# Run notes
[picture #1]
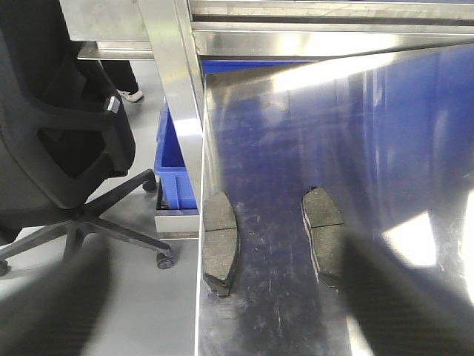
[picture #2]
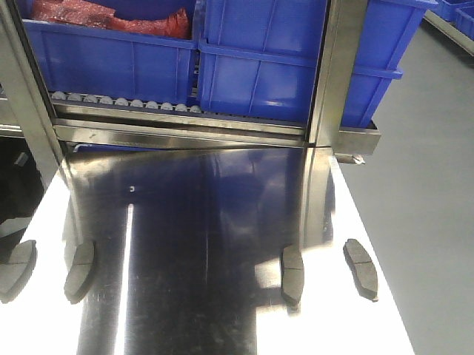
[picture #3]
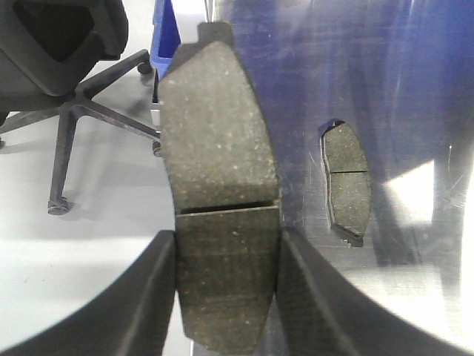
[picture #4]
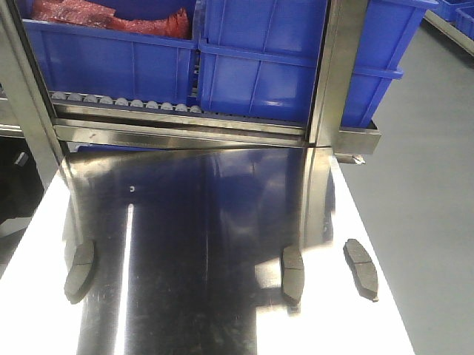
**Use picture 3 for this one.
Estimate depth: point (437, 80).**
0.354 m.

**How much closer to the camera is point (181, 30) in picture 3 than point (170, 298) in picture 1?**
0.616 m.

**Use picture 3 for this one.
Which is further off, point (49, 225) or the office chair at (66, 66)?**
Point (49, 225).

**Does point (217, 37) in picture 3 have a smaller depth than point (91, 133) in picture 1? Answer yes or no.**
Yes.

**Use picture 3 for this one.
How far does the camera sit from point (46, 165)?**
1.263 m.

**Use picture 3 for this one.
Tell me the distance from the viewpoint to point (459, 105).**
0.340 m.

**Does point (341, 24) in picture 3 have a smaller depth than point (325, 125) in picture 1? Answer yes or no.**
Yes.

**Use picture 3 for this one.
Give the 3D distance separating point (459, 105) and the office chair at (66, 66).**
0.708 m.

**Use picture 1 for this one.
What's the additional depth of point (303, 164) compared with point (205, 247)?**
0.077 m.

